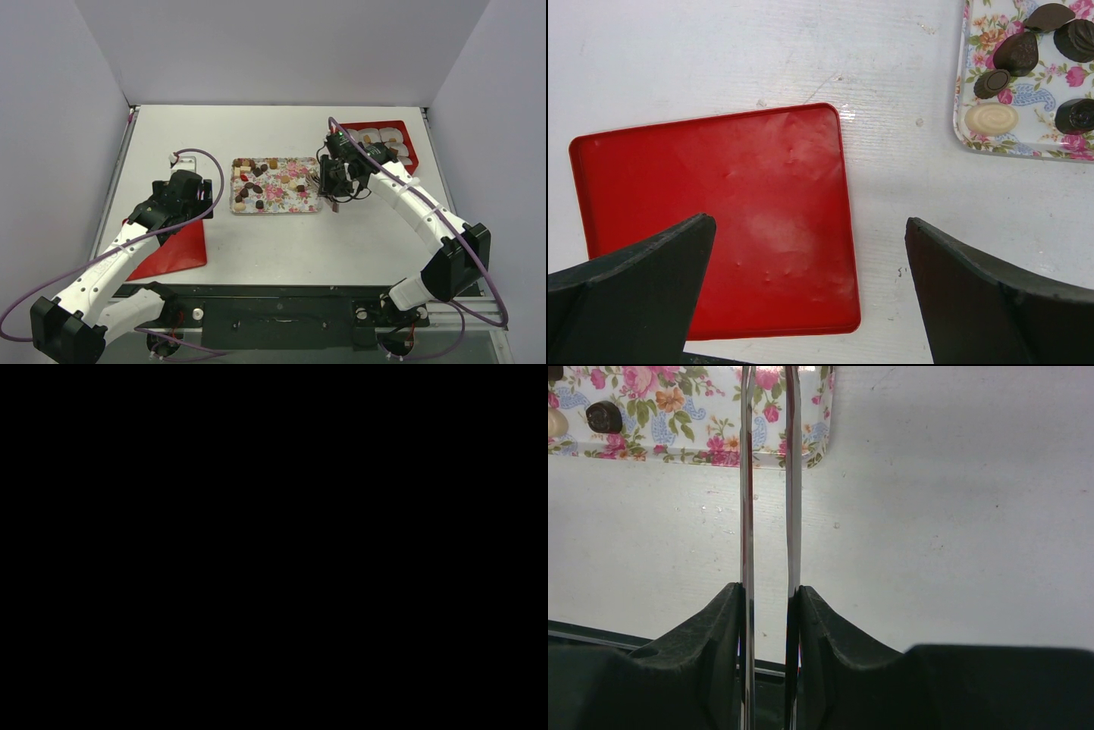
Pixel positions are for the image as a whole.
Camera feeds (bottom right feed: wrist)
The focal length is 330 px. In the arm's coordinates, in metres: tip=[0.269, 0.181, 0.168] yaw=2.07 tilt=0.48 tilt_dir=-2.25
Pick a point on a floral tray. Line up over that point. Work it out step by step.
Floral tray: pixel (676, 453)
Going straight down, the gripper lands at: (806, 494)
Offset right in the picture ≈ -0.116 m
Offset up in the picture ≈ 0.032 m
Picture right, in the arm's axes = (cos(yaw), sin(yaw)) = (cos(2.07), sin(2.07)) = (-0.479, 0.878)
Picture up, in the arm's axes = (-sin(yaw), cos(yaw)) = (-0.878, -0.479)
Move = offset right × picture right + offset up × picture up = -0.116 × (-0.479, 0.878) + 0.032 × (-0.878, -0.479) = (0.027, -0.117) m
Target = tip + move = (0.269, 0.181) + (0.027, -0.117) = (0.296, 0.064) m
Length of the move = √(0.027² + (-0.117)²) = 0.120 m
Lined up before moving (within 0.02 m)? 0.120 ≥ 0.02, so no
